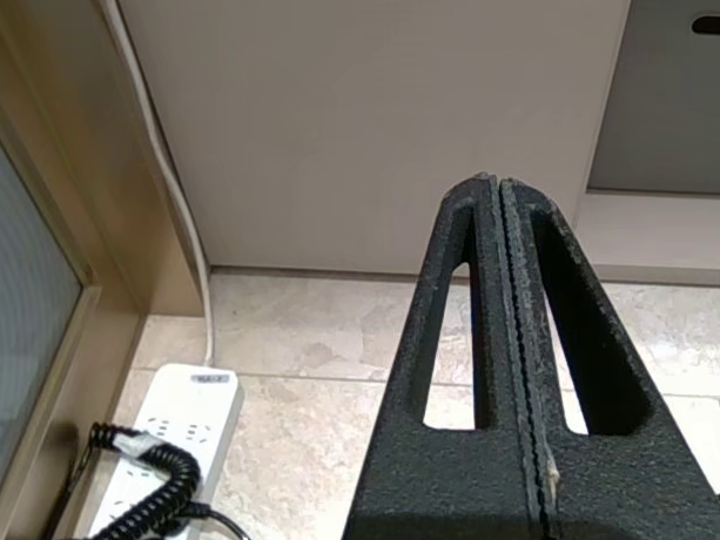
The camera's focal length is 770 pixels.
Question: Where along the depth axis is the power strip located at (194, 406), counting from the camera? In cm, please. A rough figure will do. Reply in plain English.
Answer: Judging by eye, the power strip located at (194, 406) is 79 cm from the camera.

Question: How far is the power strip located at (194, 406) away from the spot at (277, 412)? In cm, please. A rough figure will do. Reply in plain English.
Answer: Taking depth into account, the power strip located at (194, 406) and the spot at (277, 412) are 9 cm apart.

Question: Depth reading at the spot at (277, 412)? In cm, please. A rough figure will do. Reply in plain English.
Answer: In camera coordinates, the spot at (277, 412) has a depth of 82 cm.

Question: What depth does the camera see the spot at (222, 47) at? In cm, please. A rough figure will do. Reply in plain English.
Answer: The spot at (222, 47) is at a depth of 64 cm.

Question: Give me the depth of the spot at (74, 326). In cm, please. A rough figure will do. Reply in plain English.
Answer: The camera sees the spot at (74, 326) at a depth of 76 cm.

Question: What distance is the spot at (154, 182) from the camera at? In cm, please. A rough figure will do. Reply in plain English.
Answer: Measured from the camera, the spot at (154, 182) is 73 cm away.

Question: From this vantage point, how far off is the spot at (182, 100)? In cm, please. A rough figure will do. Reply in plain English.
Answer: Seen from the camera, the spot at (182, 100) lies at a depth of 69 cm.

